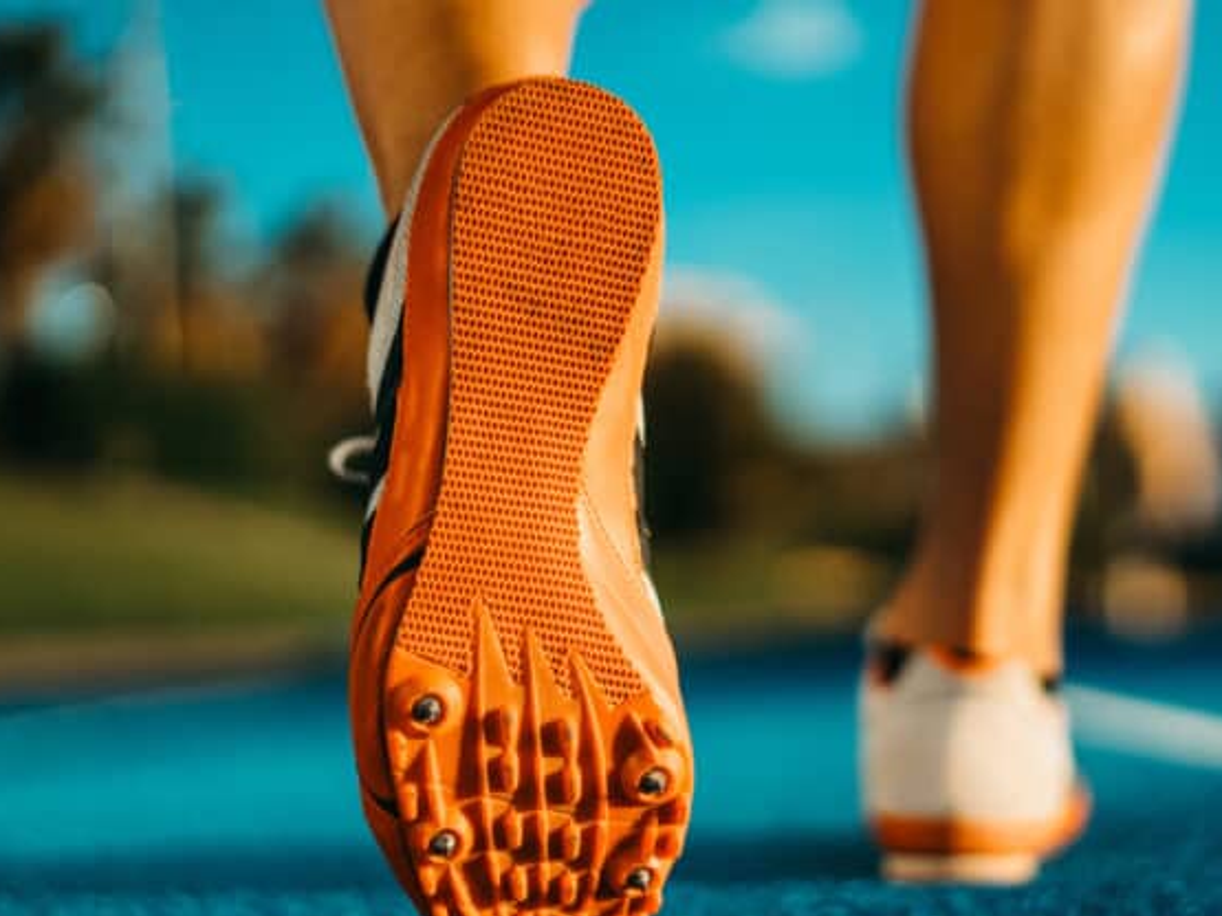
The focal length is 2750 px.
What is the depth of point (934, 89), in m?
1.052
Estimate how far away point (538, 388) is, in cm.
82.6
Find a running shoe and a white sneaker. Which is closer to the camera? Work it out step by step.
Running shoe: at (516, 542), depth ≈ 81.4 cm
White sneaker: at (965, 767), depth ≈ 102.7 cm
Compare the depths: 81.4 < 102.7
Closer: running shoe
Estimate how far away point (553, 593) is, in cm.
81.2
